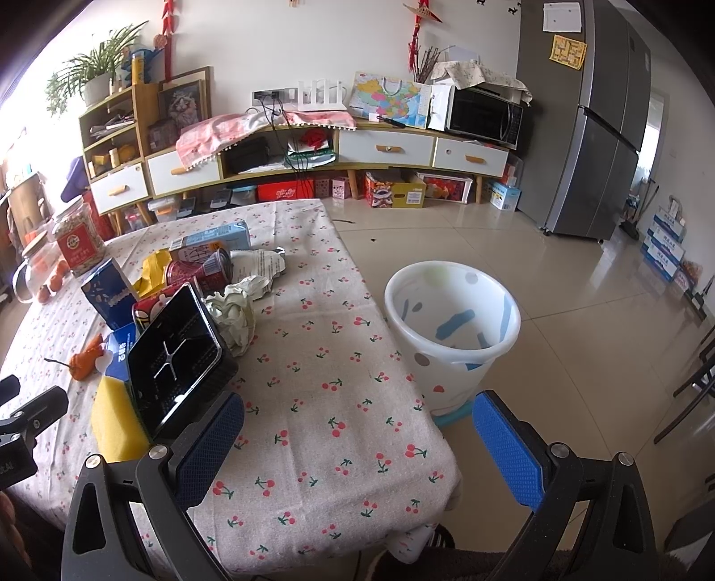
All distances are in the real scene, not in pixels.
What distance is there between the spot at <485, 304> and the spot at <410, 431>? 268mm
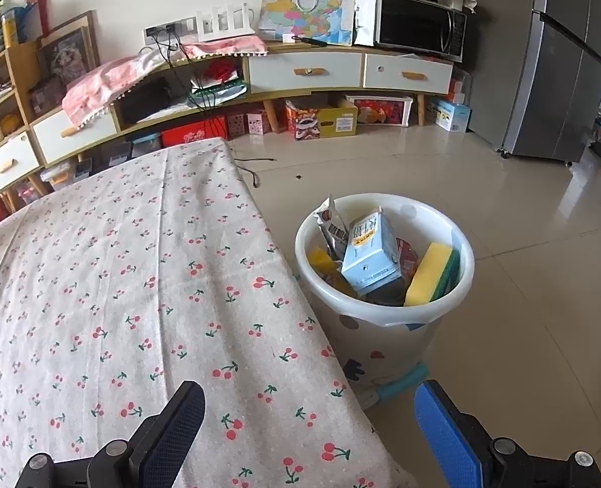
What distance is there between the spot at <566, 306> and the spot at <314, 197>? 806mm
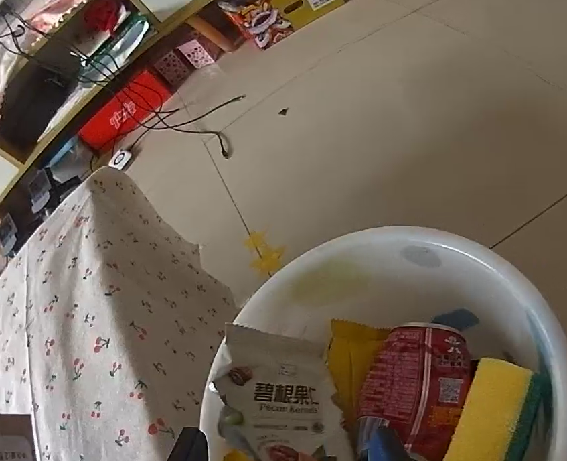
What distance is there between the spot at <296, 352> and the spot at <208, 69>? 1074mm
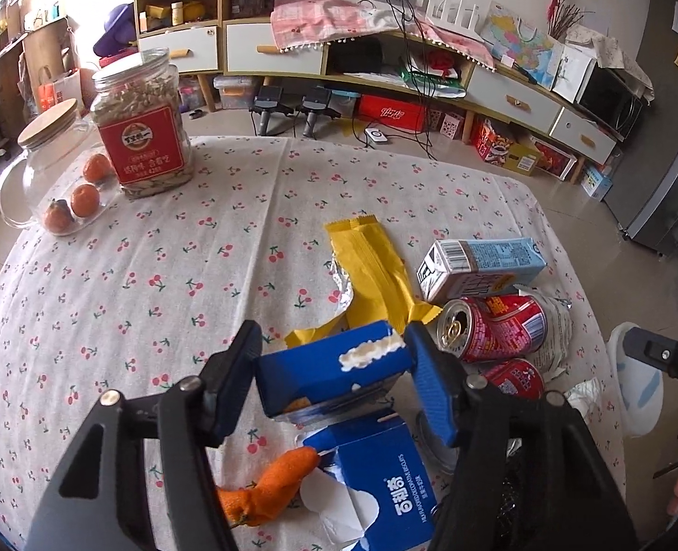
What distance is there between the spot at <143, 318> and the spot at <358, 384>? 185mm
